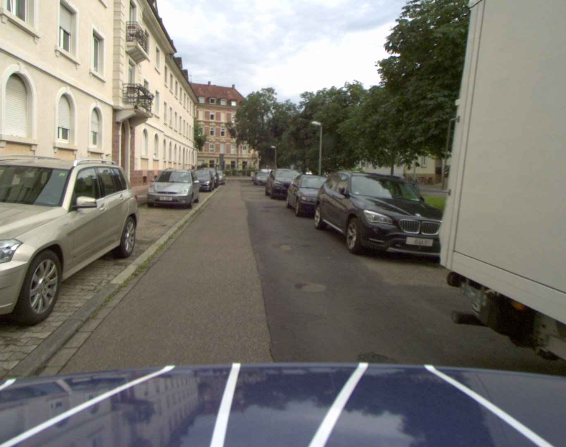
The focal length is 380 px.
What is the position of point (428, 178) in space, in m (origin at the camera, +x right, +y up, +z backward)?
(16.40, 5.41, -45.64)

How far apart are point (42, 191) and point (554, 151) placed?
691 cm

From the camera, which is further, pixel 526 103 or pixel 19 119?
pixel 19 119

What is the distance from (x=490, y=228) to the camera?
9.03 ft

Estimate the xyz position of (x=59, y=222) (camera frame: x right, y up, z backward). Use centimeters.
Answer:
(-258, 0, -404)

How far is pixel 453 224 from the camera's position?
318cm

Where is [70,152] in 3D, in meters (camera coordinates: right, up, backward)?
(-7.11, 2.30, -11.51)

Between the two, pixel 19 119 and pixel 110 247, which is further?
pixel 19 119

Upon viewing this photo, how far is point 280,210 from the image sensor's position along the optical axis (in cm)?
1412

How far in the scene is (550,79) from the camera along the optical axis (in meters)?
2.28

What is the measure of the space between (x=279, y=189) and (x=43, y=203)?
1392cm

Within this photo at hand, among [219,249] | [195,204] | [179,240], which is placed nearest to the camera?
[219,249]

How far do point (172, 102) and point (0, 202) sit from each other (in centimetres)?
2826

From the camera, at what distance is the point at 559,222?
2.23 m

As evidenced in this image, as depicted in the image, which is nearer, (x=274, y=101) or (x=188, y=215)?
(x=188, y=215)

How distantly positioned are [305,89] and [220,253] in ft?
104

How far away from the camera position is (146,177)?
21.8 metres

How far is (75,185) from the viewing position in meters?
4.44

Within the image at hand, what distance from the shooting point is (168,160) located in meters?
29.9

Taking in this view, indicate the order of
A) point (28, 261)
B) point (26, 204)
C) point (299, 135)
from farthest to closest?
point (299, 135) → point (26, 204) → point (28, 261)

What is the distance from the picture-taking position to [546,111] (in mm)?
2307

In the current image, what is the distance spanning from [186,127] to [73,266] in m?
37.7

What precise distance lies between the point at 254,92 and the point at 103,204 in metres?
50.9
